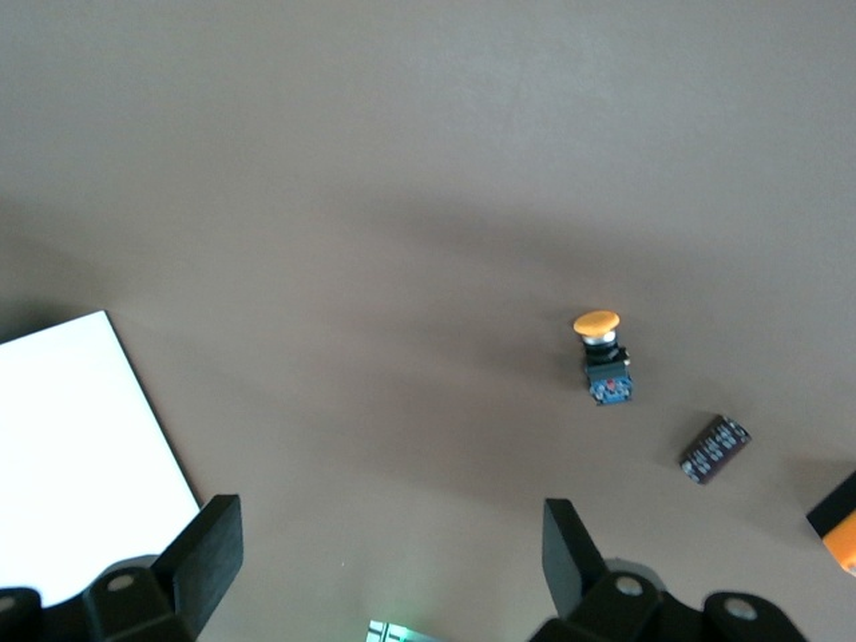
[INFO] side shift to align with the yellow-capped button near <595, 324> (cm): right 15.5
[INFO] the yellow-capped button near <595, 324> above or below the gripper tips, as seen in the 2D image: above
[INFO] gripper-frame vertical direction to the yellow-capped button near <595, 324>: up
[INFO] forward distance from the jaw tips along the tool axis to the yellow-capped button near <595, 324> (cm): 28.6
